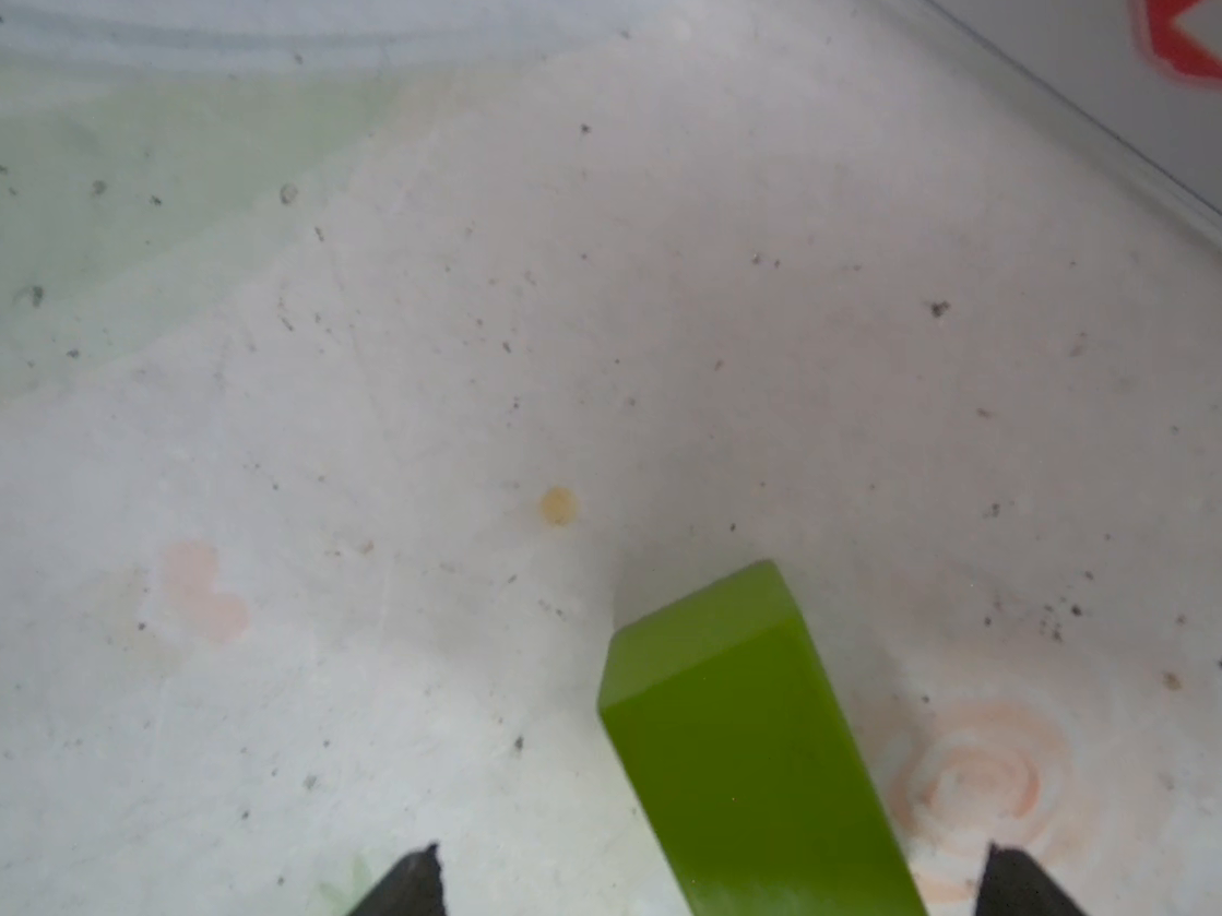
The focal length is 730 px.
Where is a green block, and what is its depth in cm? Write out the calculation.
Position in the image: (722, 715)
Edge pixels: (675, 875), (871, 784)
Apparent size = sqrt((871 - 675)^2 + (875 - 784)^2) = 216 px
Physical size: about 3.0 cm
Distance from the camera = focal length * physical size / apparent size = 730 * 3.0 / 216 = 10.1 cm
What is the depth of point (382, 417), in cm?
11.8
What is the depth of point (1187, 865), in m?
0.14
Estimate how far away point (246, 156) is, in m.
0.11
